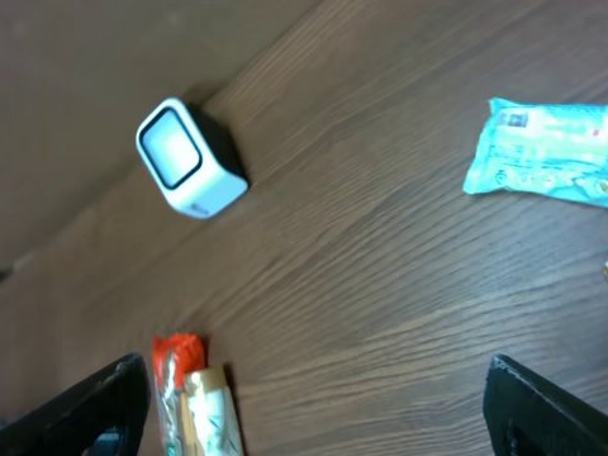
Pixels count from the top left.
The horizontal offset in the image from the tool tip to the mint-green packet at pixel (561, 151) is 7.1 inches right.
